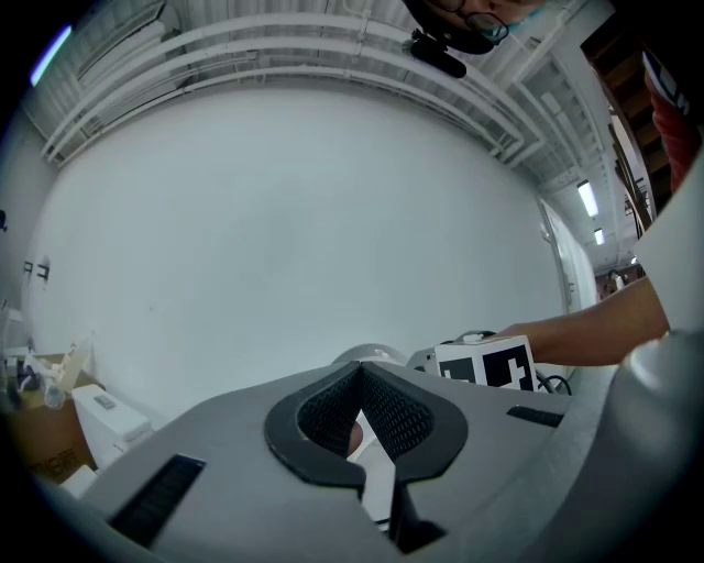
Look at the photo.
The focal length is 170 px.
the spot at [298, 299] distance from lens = 45 centimeters.
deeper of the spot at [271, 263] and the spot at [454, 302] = The spot at [454, 302].
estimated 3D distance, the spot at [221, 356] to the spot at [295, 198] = 55 centimeters.
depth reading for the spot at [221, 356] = 37 centimeters.
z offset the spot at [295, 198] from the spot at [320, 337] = 8 centimeters.
